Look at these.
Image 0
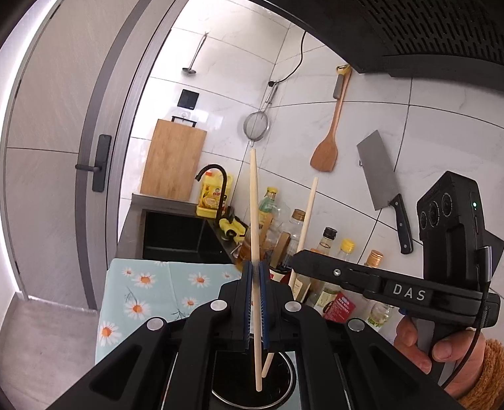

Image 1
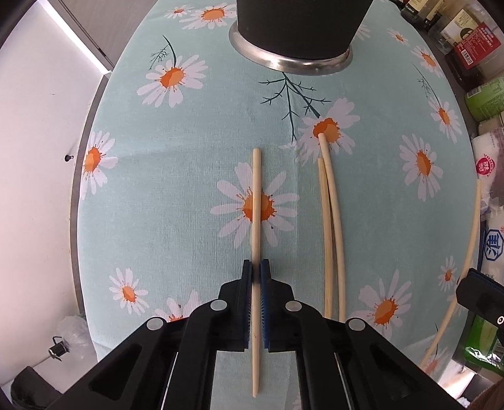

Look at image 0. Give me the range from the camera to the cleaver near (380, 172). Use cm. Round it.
approximately 40 centimetres
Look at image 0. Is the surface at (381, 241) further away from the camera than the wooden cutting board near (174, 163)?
nope
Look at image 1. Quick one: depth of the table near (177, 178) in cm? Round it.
approximately 13 centimetres
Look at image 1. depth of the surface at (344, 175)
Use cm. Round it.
approximately 13 centimetres
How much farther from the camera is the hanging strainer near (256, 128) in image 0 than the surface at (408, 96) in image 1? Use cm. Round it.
76 centimetres
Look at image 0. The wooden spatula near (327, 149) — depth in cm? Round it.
approximately 56 centimetres
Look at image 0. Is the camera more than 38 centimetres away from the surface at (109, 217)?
yep
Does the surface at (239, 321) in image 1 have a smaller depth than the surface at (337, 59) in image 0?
yep
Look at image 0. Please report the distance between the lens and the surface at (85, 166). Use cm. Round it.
approximately 72 centimetres
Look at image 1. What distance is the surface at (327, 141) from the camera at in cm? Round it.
approximately 13 centimetres
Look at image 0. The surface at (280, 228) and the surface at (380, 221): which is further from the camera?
the surface at (280, 228)
